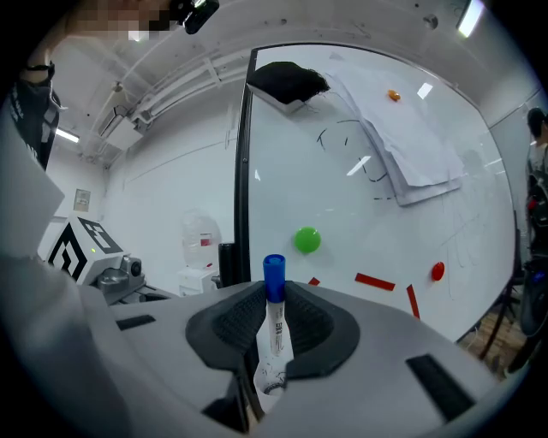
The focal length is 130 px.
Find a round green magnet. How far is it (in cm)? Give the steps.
Location: (308, 239)
Edge pixels: (294, 240), (320, 240)
Apparent span = 320 − 294 = 26 px
True span ≈ 3.0 cm
Distance = focal length × true span ÷ apparent span = 130 × 3.0 ÷ 26 = 15.0 cm
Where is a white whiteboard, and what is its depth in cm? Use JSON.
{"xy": [360, 213], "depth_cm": 14.2}
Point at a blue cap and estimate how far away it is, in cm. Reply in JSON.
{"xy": [274, 278], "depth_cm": 9.9}
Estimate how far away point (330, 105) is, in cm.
16.3
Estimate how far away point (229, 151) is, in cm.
123.3
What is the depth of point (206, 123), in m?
1.375
